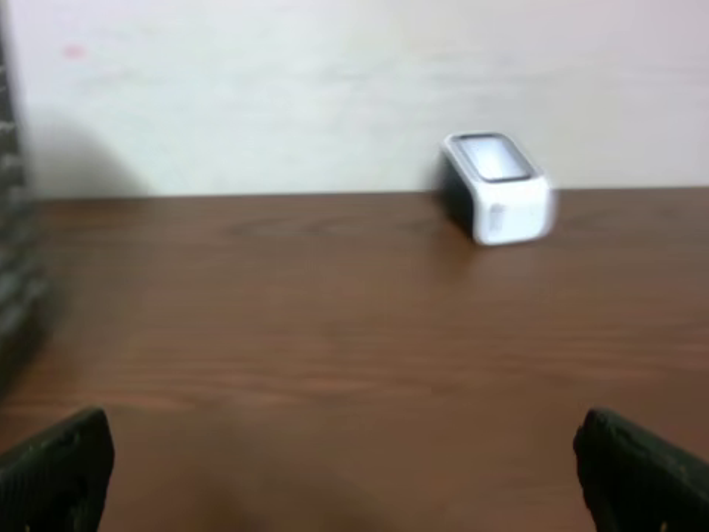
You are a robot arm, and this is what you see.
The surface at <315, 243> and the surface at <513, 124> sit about thirty centimetres from each other.
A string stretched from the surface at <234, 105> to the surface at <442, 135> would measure twenty-five centimetres.
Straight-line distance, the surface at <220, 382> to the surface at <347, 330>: eleven centimetres.
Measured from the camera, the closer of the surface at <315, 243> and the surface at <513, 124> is the surface at <315, 243>.
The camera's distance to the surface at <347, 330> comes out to thirty-nine centimetres.
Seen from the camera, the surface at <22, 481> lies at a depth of seven centimetres.
